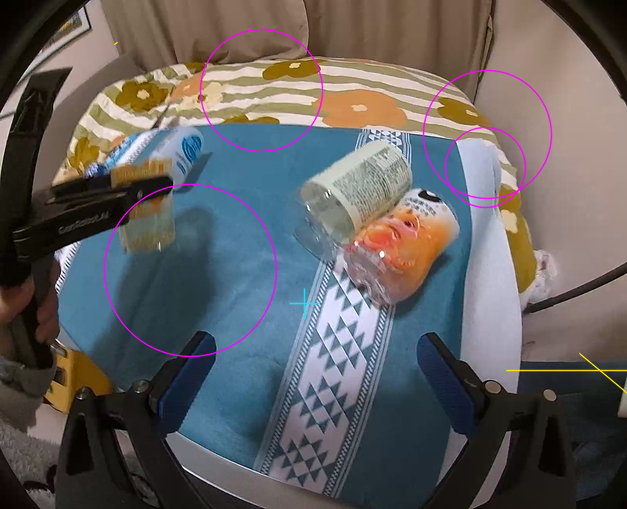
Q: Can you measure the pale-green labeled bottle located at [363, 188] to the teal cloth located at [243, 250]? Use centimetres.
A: 12.5
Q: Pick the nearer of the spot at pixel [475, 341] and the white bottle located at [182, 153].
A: spot at pixel [475, 341]
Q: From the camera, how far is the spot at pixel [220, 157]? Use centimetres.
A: 28.9
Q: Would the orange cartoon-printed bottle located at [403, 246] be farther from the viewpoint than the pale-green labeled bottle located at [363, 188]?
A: no
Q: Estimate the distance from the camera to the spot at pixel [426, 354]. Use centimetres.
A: 10.1
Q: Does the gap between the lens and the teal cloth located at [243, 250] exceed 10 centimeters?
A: yes
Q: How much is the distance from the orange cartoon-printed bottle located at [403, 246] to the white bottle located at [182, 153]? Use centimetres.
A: 26.7
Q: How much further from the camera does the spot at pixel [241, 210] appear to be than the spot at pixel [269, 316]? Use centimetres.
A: 4.9
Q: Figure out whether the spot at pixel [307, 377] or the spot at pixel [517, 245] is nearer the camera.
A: spot at pixel [307, 377]
